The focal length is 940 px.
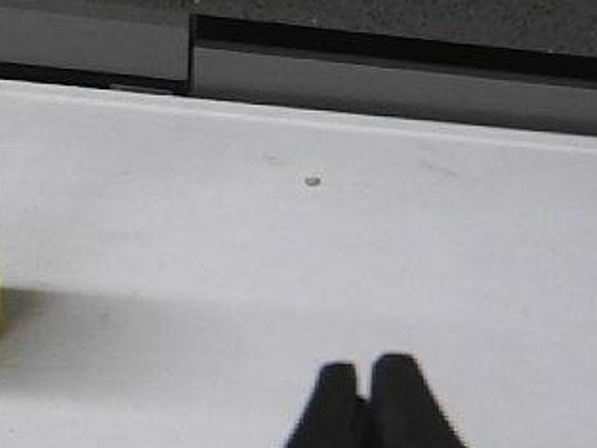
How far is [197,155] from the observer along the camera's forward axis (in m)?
0.525

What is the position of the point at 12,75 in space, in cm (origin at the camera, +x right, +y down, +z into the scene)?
(-17.8, -9.3, 59.9)

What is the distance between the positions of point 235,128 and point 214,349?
20.2cm

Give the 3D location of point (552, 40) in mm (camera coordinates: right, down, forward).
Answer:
(150, -109, 544)

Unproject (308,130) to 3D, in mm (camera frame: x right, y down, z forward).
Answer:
(6, -56, 562)

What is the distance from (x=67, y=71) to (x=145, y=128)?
82 millimetres

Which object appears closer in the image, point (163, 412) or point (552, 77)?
point (163, 412)

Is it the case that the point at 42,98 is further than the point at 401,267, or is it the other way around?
the point at 42,98

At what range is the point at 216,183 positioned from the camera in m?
0.500

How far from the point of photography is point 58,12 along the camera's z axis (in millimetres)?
572

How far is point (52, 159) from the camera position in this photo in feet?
1.677

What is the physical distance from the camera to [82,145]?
0.526m

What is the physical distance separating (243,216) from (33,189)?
0.348 feet

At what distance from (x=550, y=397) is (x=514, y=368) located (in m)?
0.020

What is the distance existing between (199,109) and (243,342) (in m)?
0.220

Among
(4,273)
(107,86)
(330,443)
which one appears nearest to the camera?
(330,443)

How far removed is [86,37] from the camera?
581 millimetres

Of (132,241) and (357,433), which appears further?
(132,241)

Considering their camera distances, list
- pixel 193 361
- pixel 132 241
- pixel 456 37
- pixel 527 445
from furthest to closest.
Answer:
pixel 456 37 → pixel 132 241 → pixel 193 361 → pixel 527 445

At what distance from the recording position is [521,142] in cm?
57.1

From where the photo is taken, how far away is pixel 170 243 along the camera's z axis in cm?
45.0

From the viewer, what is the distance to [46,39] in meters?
0.583

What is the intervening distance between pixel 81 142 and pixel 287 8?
140mm
